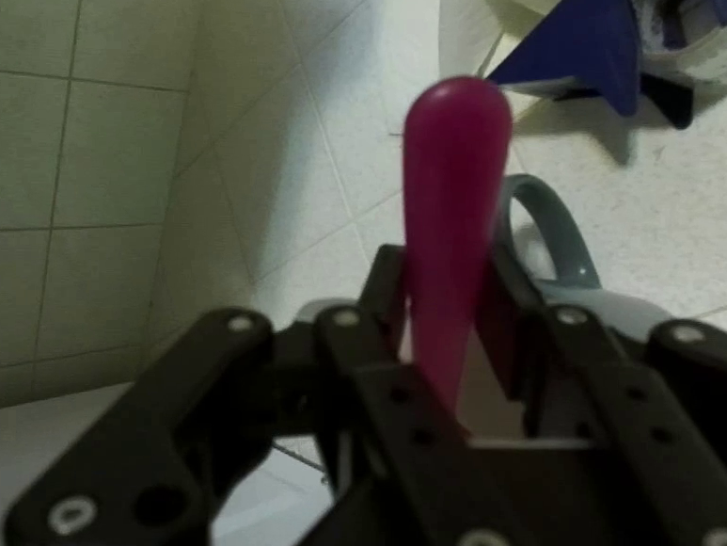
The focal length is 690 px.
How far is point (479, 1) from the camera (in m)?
0.30
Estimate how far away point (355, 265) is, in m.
0.40
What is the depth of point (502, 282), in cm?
14.3
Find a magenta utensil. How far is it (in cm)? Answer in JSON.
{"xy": [458, 119], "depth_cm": 12.9}
